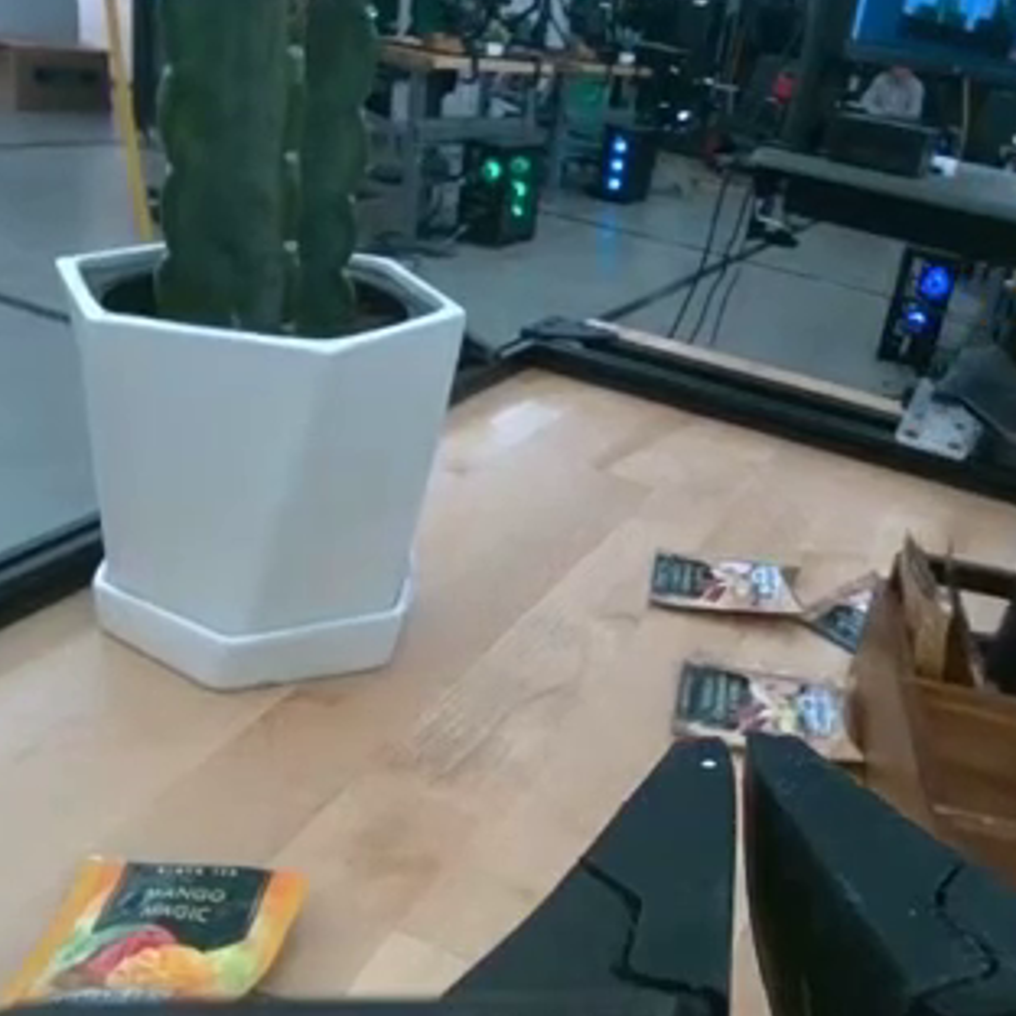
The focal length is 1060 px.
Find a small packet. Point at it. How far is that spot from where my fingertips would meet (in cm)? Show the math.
Where the fingertips would meet: pixel (728, 761), depth: about 11.0 cm
Small packet: pixel (170, 929), depth: about 28.4 cm
Ahead = object depth - fingertip depth = 28.4 - 11.0 = 17.4 cm
Right of the fingertips: about -13.5 cm
Down from the fingertips: about 7.6 cm
Straight-line distance = sqrt(ahead^2 + right^2 + down^2) = sqrt(17.4^2 + (-13.5)^2 + 7.6^2) = 23.3 cm
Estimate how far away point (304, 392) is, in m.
0.339
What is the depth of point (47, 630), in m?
0.405
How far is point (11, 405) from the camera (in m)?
2.347
